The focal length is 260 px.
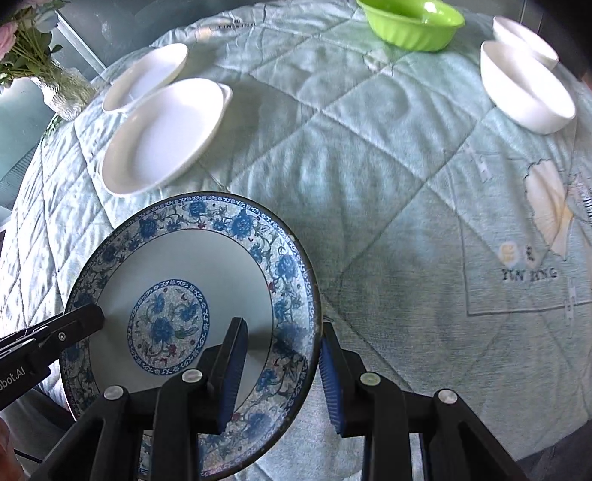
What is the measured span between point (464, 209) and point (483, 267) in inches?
1.66

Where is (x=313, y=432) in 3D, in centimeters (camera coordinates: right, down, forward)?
(1.2, 11.4, 12.6)

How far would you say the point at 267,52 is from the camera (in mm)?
255

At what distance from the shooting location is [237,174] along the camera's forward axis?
19.6 centimetres

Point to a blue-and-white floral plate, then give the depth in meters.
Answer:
[193, 270], 0.149 meters

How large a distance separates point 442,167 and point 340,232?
3.72 inches

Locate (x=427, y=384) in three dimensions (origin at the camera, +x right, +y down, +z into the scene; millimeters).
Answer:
(80, 84, 125)

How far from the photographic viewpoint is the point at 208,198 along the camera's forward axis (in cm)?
16.2

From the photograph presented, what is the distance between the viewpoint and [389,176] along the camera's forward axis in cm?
17.3

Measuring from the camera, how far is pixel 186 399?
0.190 feet

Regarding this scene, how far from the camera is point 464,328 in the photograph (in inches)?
5.17

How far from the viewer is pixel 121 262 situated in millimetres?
158

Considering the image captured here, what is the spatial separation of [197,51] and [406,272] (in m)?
0.392

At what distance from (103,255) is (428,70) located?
1.116 ft

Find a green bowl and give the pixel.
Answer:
(412, 19)

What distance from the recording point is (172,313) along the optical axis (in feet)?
0.451

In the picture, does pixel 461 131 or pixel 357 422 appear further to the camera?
pixel 461 131

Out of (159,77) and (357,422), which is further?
(159,77)

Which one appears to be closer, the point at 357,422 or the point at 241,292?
the point at 357,422
